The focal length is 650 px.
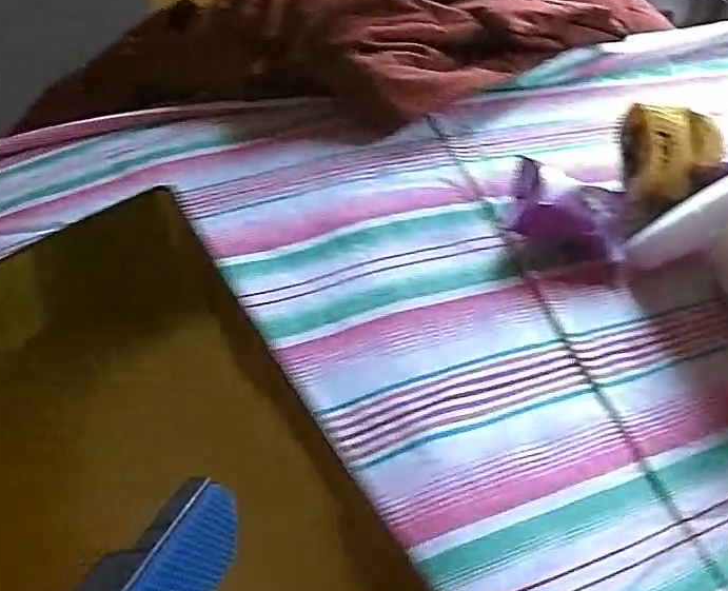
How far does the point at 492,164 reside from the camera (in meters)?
0.389

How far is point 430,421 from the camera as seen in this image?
0.865 ft

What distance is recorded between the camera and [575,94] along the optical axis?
0.450m

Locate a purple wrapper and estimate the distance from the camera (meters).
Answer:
(561, 219), 0.316 meters

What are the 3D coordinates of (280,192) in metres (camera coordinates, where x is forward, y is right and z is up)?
(0.383, -0.051, 0.061)

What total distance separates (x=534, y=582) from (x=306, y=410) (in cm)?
10.1

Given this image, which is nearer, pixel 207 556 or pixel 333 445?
pixel 207 556

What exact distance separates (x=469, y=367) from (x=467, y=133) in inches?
7.67

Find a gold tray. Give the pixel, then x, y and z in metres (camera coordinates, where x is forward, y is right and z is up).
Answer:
(65, 398), at (0.293, -0.149, -0.049)

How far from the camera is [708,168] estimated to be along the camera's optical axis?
0.330 m

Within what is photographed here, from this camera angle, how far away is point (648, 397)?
25.9 cm

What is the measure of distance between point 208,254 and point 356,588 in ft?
0.482

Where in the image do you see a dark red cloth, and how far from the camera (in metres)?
[381, 30], 0.420 metres

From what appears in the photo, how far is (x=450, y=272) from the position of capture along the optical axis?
32.5cm

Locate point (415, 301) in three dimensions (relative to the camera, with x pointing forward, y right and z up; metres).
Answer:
(0.312, 0.025, -0.003)

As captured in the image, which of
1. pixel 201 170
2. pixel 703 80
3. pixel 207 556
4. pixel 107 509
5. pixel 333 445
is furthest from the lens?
pixel 703 80

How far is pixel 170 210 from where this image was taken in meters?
0.313

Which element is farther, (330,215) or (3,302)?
(330,215)

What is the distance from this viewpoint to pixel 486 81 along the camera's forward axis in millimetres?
429

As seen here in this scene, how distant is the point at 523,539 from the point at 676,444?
7.9 cm
